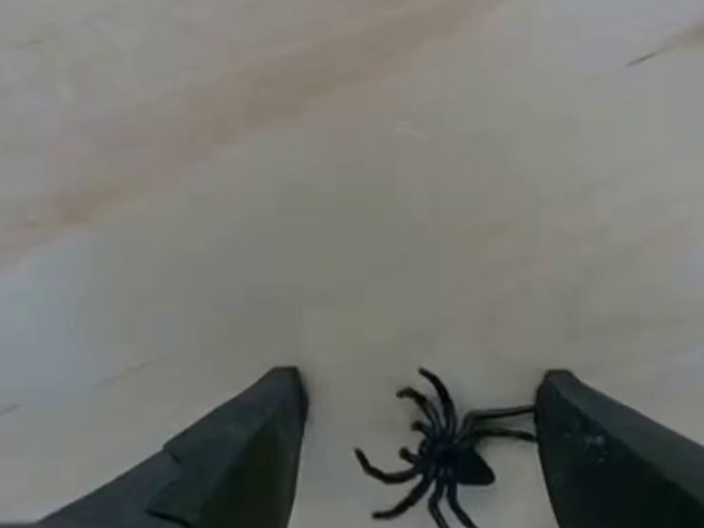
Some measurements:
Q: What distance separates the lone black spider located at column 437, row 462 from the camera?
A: 102 millimetres
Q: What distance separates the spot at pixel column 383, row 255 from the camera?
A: 91 millimetres
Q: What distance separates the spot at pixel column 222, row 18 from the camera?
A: 83 millimetres
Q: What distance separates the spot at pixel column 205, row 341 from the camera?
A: 97 millimetres
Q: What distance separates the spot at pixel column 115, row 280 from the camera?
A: 94 millimetres
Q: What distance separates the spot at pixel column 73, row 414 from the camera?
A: 102 millimetres
